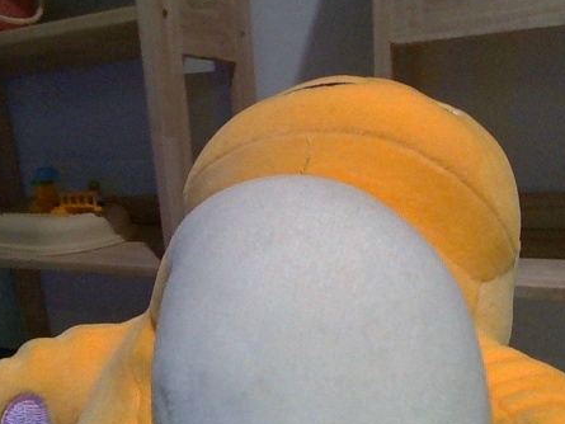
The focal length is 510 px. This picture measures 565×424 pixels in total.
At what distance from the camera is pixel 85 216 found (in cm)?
86.8

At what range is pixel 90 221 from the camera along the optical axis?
0.862m

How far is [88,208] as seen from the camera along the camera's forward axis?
0.901 metres

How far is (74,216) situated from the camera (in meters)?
0.867
